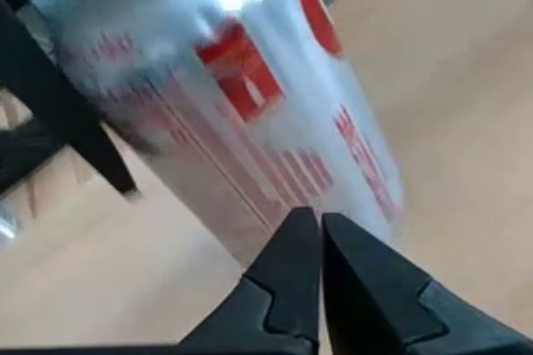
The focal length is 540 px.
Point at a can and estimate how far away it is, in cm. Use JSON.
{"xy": [218, 87], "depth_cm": 12.2}
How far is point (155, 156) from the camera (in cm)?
13.5
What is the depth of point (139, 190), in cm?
27.3
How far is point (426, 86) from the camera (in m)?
0.238
